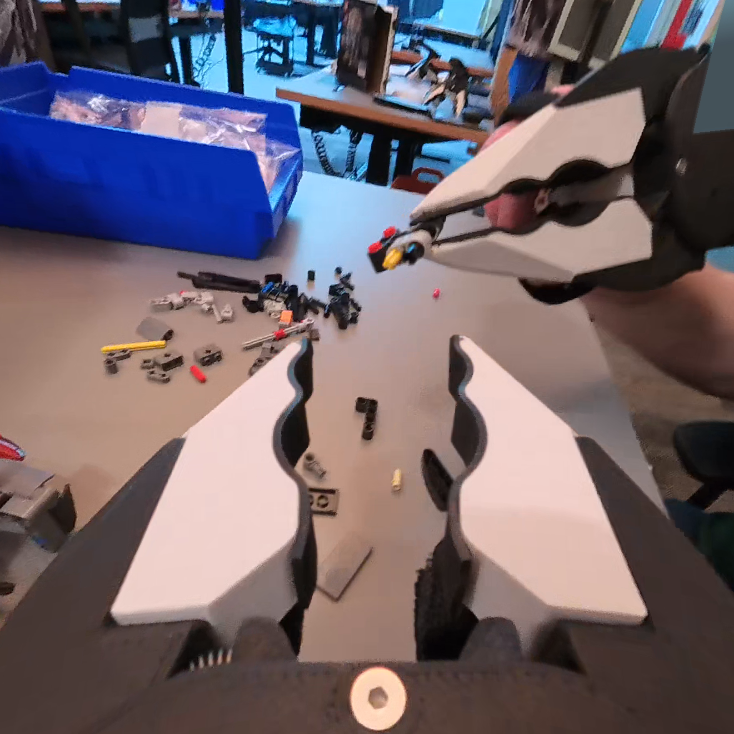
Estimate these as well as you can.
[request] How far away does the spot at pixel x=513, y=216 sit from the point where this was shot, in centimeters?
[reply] Roughly 23.6 cm.
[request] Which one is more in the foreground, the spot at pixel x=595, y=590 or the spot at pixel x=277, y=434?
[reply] The spot at pixel x=595, y=590.
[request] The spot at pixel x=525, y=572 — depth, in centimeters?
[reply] Roughly 6.4 cm.
